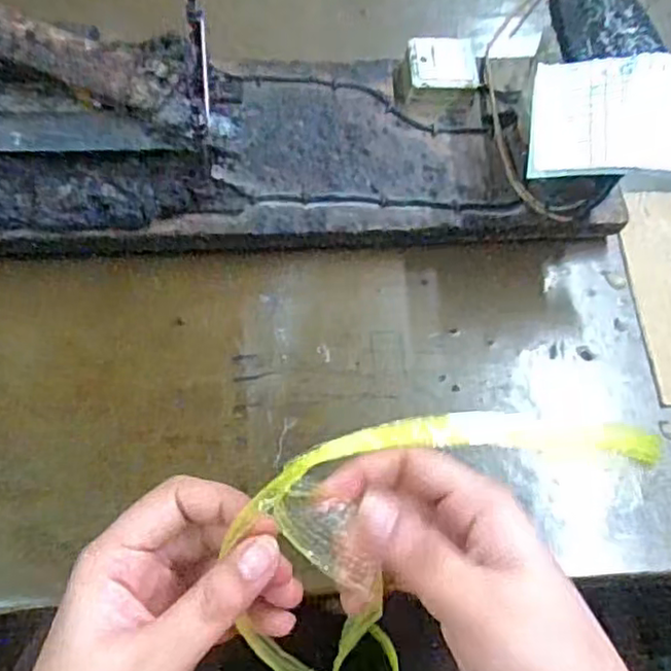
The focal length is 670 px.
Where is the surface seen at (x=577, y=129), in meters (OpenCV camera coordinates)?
(0.129, -0.110, 0.359)

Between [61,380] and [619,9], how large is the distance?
0.39 m

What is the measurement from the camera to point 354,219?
0.43 meters

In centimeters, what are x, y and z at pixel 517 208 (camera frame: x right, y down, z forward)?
(11.9, -8.3, 44.3)

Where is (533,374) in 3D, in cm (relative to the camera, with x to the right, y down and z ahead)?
(12.4, 2.4, 42.1)

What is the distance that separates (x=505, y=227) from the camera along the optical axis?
44.5cm

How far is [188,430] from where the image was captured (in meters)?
0.40

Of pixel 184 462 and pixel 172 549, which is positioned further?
pixel 184 462

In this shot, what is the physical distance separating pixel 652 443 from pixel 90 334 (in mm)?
348

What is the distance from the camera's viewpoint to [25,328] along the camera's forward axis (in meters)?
0.42

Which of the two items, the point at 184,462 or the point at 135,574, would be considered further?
the point at 184,462

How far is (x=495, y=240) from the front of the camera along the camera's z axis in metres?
0.45

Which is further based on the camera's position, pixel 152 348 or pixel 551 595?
pixel 152 348

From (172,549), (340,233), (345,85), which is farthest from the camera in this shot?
(345,85)

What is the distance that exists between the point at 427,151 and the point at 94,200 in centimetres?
21.9

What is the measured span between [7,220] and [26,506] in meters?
0.17

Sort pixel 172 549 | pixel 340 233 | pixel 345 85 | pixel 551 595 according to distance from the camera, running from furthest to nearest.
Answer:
pixel 345 85
pixel 340 233
pixel 172 549
pixel 551 595

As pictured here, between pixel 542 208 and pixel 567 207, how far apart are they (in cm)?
1.5

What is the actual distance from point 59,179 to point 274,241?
13.7cm

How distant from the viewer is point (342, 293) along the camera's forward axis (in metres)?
0.44

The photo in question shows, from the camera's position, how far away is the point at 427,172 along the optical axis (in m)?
0.45

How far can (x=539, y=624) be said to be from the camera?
0.725 feet

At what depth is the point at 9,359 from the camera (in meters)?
0.41
